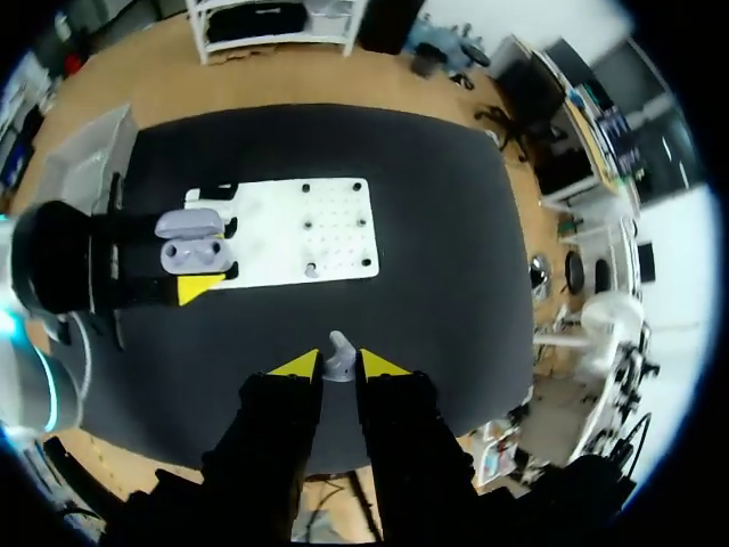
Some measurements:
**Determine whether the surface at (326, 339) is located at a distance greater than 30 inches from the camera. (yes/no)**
No

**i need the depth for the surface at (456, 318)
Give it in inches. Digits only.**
15

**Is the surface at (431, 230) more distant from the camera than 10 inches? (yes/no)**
Yes

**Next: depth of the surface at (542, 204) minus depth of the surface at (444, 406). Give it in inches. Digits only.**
45

